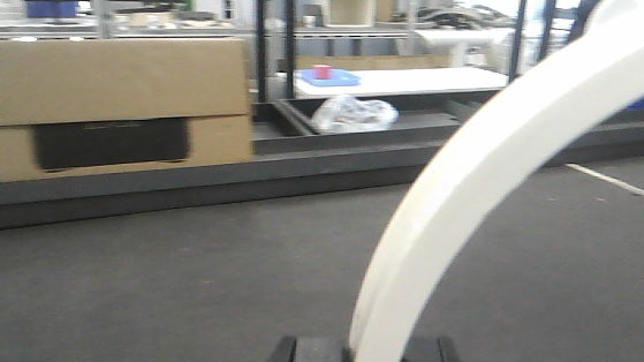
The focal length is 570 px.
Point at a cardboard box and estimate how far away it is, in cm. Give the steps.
Location: (93, 105)
Edge pixels: (122, 40), (126, 171)
Size in the image = sqrt((126 - 122)^2 + (171 - 40)^2) = 131 px
Actual size: about 20.5 cm
Distance = focal length * actual size / size in the image = 570 * 20.5 / 131 = 89.2 cm
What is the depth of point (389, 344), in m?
0.084
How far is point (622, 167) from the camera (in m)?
1.259
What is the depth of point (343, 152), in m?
1.035
